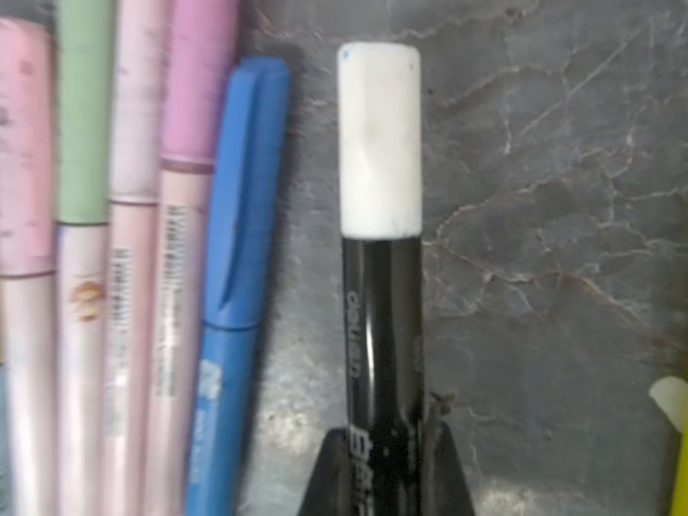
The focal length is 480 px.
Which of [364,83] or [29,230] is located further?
[29,230]

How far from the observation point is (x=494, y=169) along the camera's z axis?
110mm

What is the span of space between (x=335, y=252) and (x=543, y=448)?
64mm

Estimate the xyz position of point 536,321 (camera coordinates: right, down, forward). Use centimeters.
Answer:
(4.5, 1.3, 11.3)

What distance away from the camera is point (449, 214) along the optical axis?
0.373 feet

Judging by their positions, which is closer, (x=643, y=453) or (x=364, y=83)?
(x=364, y=83)

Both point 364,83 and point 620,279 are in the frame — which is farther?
point 620,279

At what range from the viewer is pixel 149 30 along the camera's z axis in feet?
0.35

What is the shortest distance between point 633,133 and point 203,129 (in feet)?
0.32

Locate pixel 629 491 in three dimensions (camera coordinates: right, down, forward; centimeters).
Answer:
(6.5, 4.9, 11.5)

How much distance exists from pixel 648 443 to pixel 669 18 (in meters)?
0.09

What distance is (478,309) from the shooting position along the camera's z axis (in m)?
0.12

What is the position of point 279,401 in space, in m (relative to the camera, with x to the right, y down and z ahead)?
(-0.015, 0.032, 0.128)

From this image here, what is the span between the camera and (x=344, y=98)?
0.283ft

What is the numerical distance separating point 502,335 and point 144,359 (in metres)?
0.08

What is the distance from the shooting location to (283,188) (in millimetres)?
120

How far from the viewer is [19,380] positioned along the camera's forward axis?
0.417 feet

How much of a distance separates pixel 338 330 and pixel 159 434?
0.04 meters

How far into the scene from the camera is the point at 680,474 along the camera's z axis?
107mm

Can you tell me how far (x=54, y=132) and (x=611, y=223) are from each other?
0.13m

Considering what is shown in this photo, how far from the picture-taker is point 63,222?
0.12 metres
